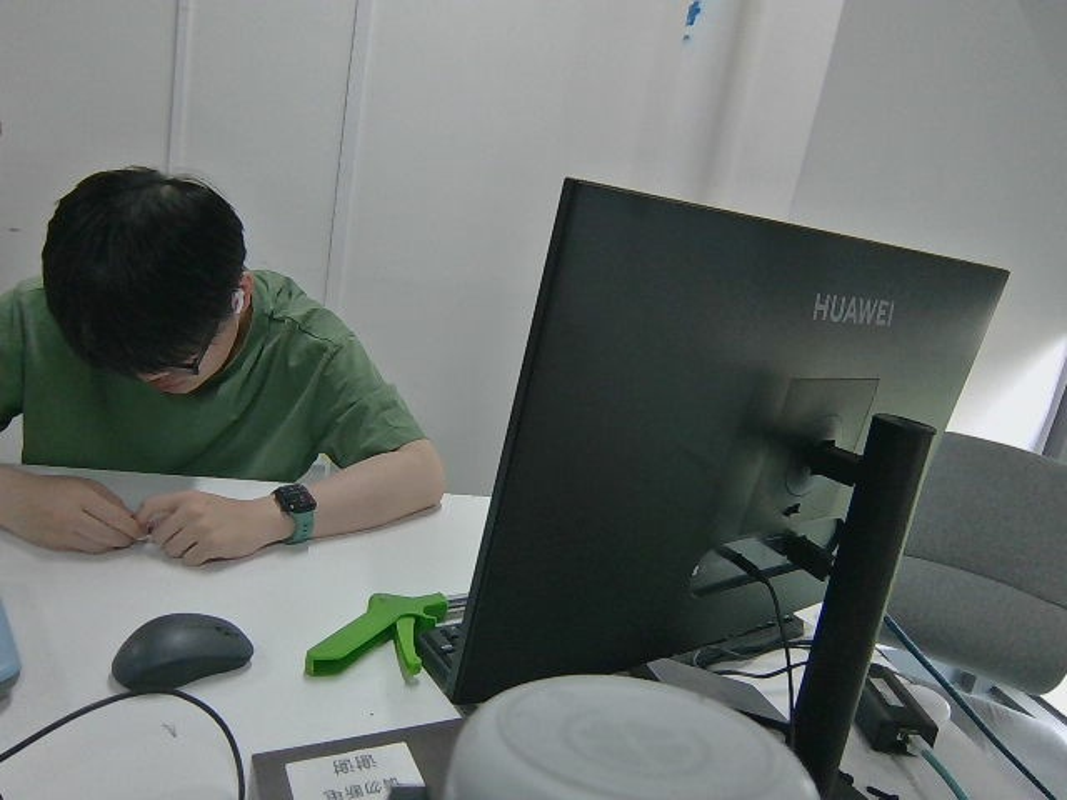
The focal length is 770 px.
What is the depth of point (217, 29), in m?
1.907
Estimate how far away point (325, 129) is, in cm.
203.5
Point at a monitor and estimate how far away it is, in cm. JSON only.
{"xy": [706, 342], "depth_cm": 45.9}
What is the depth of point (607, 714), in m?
0.147
